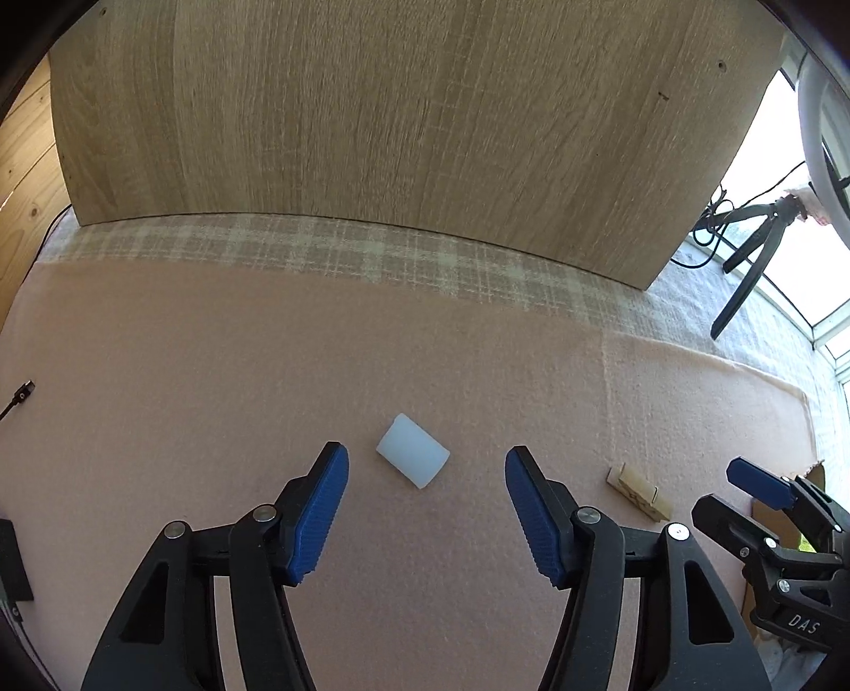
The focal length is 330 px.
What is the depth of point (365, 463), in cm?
13.2
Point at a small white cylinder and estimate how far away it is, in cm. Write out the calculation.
Location: (408, 447)
Endpoints: (387, 431), (437, 472)
Size in pixels = sqrt((437 - 387)^2 + (472 - 431)^2) = 65 px
True size ≈ 2.8 cm
Depth = focal length * true size / size in pixels = 330 * 2.8 / 65 = 14.2 cm
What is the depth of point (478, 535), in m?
0.127
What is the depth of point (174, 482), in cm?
10.8
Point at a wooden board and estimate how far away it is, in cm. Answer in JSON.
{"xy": [577, 133], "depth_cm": 13.0}
